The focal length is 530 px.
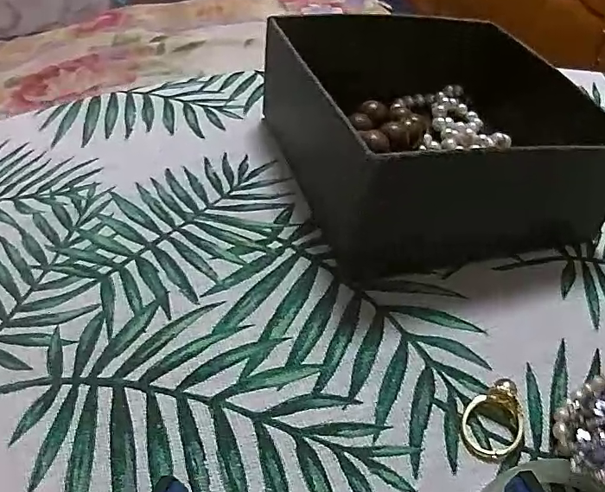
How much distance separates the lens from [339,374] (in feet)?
0.547

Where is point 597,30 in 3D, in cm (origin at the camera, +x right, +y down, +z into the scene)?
(79.3, -64.5, 124.6)

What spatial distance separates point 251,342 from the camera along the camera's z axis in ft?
0.571

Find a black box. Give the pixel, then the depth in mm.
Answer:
(488, 190), 178 mm

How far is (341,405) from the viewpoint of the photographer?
0.158 m

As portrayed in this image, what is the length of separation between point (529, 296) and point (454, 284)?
0.032m

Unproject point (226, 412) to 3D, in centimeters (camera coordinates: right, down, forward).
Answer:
(-2.4, 5.0, 15.5)

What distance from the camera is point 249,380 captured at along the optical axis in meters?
0.163

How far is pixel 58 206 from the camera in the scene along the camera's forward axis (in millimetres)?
221

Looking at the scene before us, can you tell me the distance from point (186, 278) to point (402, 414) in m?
0.091

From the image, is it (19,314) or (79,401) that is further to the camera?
(19,314)

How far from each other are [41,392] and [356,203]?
119mm

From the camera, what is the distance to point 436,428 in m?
0.154

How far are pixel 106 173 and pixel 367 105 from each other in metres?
0.129

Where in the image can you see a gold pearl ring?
(493,419)

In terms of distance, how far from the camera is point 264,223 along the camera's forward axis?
8.55 inches

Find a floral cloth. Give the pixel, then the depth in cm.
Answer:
(73, 52), 106.9 cm

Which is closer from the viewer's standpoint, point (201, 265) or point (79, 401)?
point (79, 401)

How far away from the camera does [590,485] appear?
138 mm
